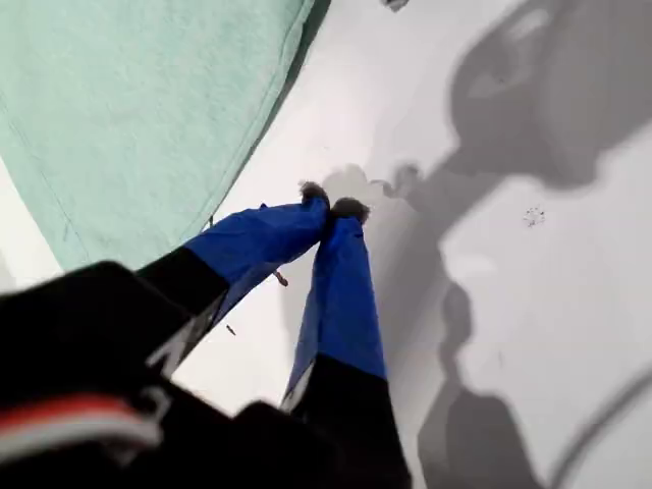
### In terms of depth, which comes first from the camera: the point at (589, 363) or the point at (242, 373)?
the point at (589, 363)

### Tell me the distance from the viewpoint to the point at (636, 49). Give it in centimeters. No need to be exact.
around 16 cm

### Which one is closer up, the point at (503, 469) or the point at (204, 138)?
the point at (503, 469)

### I'm wondering how far the point at (242, 373) is from the point at (503, 469). Give it in centimeters. No need to be exact.
around 13 cm

### Which sits further from the lens, the point at (505, 154) or the point at (30, 51)?
the point at (30, 51)

### Based on this photo, what's the distance between the point at (589, 363) and the point at (636, 49) in centimeters? No need to be exact.
around 10 cm

